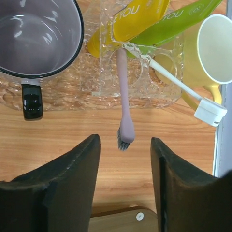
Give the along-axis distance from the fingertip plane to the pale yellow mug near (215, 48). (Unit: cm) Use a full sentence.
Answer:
Projected onto the approach axis, the distance from the fingertips to the pale yellow mug near (215, 48) comes to 16.7 cm.
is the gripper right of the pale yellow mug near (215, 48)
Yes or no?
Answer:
no
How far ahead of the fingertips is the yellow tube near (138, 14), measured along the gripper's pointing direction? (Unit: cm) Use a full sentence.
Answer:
Along the gripper's pointing direction, the yellow tube near (138, 14) lies ahead of the fingertips by 9.0 cm.
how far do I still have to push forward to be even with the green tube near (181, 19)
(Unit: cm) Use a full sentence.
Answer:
The forward distance from the fingertips along the gripper's axis to the green tube near (181, 19) is 10.4 cm.
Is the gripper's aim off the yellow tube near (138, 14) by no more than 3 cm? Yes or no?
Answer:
no
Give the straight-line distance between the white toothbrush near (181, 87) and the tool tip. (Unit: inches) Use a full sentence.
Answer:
Measured at the fingertips, my distance to the white toothbrush near (181, 87) is 4.2 in.
